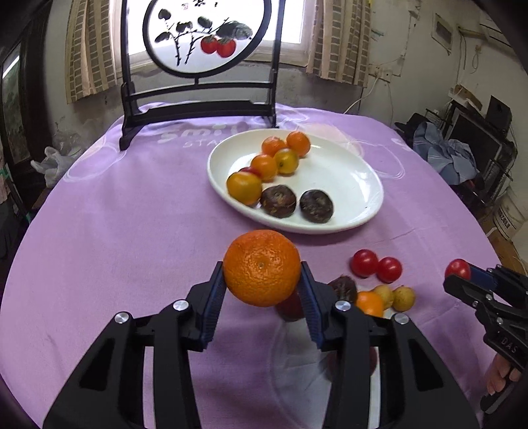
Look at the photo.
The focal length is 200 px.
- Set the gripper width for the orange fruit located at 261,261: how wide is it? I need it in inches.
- 1.7 inches
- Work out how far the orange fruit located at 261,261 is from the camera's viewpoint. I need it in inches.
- 4.0 inches
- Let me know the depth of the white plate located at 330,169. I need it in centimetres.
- 32.7 centimetres
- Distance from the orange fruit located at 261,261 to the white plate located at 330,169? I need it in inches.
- 10.9 inches
